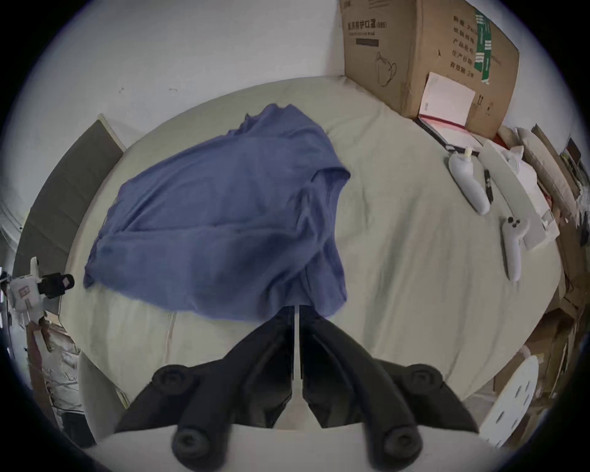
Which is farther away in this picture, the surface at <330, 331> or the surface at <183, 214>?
The surface at <183, 214>.
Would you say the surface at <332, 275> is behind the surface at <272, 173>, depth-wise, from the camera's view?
No.
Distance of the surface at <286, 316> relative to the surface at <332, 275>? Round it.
9 cm.
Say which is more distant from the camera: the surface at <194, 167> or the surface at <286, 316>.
The surface at <194, 167>.
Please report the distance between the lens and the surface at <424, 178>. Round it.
24 cm.
